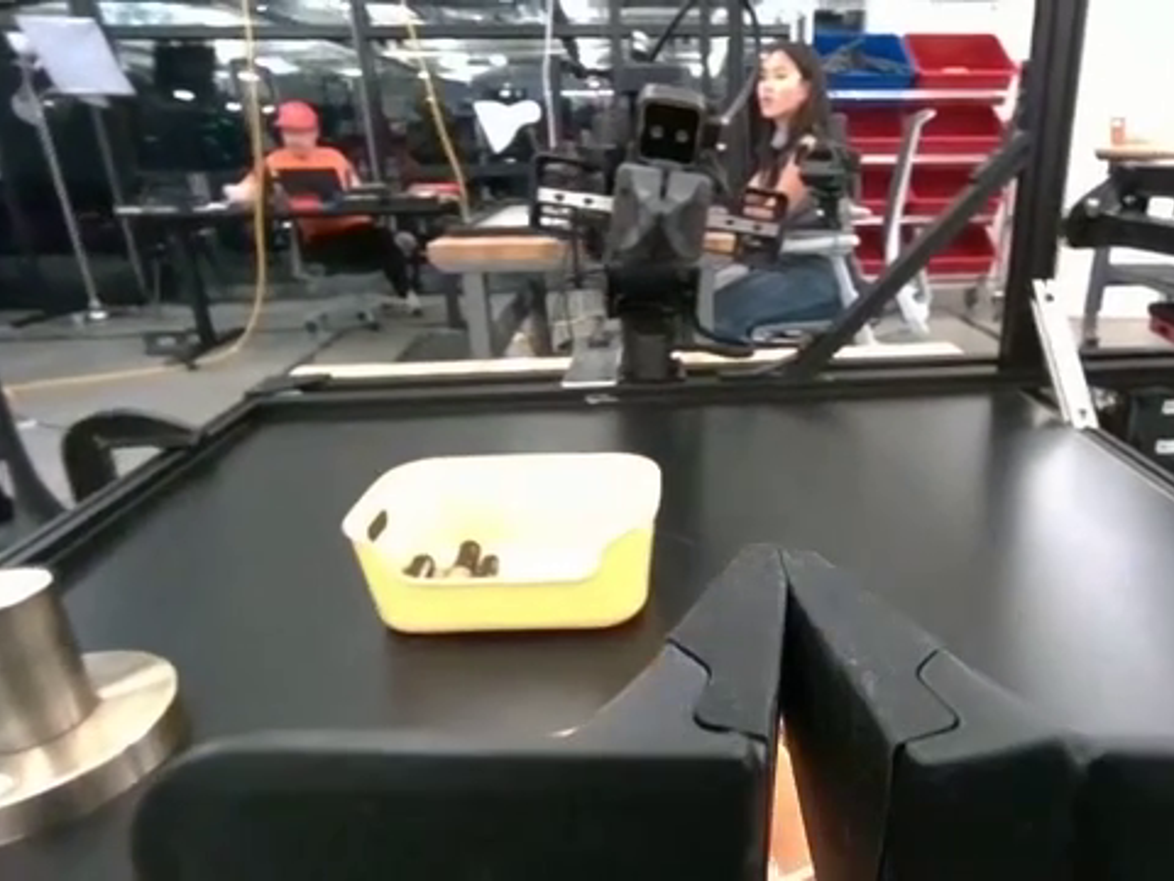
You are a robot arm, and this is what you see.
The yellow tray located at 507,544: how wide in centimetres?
15.1

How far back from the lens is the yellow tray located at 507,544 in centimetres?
48.1

